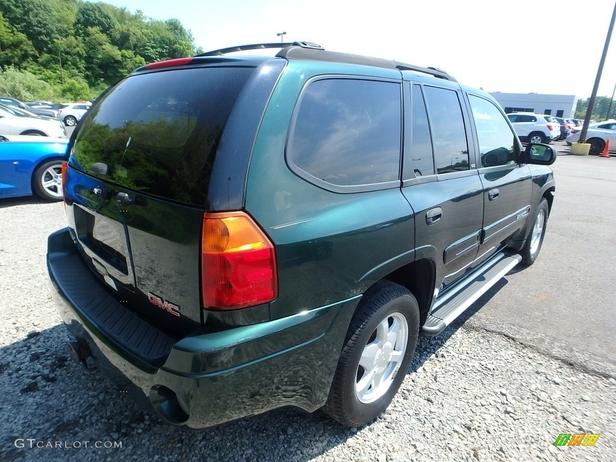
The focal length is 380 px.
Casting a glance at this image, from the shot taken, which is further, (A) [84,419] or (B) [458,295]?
(B) [458,295]

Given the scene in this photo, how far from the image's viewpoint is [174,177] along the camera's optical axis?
154cm

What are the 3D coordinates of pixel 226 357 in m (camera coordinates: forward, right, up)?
(1.40, -0.30, -0.46)

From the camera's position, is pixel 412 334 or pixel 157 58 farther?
pixel 157 58

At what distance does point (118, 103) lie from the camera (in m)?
2.14

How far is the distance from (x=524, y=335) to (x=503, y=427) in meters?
1.18

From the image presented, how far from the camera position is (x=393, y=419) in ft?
7.31

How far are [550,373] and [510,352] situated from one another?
0.29m

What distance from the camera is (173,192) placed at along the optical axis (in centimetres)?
152

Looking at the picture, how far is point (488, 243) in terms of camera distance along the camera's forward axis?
10.3 ft

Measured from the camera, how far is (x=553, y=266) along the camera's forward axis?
4.66m

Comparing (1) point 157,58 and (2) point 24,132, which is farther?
(1) point 157,58

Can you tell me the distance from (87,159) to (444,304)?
2439 millimetres

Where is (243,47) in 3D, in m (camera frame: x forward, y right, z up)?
(2.15, -0.36, 1.03)

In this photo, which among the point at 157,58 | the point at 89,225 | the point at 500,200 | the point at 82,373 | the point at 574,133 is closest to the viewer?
the point at 89,225

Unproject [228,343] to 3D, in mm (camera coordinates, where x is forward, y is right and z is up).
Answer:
(1405, -292, -411)

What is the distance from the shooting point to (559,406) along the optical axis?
2.37m

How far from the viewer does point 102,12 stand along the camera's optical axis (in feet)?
255

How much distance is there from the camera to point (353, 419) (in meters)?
2.00

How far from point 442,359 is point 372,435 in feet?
3.05

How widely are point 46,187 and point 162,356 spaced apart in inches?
229

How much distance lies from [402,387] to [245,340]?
58.3 inches

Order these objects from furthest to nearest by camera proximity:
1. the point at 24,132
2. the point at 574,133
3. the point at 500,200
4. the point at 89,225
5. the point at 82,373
the point at 574,133
the point at 24,132
the point at 500,200
the point at 82,373
the point at 89,225
